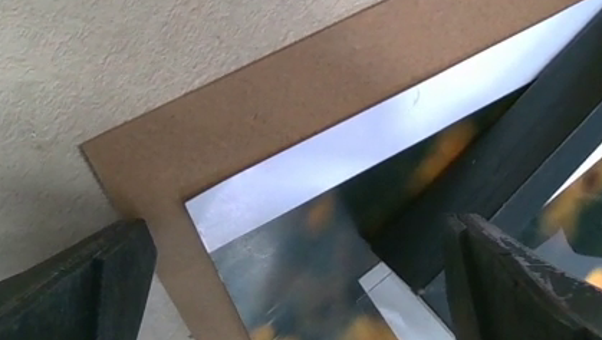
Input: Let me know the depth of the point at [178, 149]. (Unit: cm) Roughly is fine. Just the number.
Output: 15
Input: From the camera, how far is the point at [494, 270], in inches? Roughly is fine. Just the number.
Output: 4
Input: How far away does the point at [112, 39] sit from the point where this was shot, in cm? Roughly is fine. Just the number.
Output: 14
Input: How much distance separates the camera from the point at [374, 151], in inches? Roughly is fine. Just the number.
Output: 7
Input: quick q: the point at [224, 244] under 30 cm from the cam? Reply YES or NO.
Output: YES
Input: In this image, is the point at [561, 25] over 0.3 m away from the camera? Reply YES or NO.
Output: NO
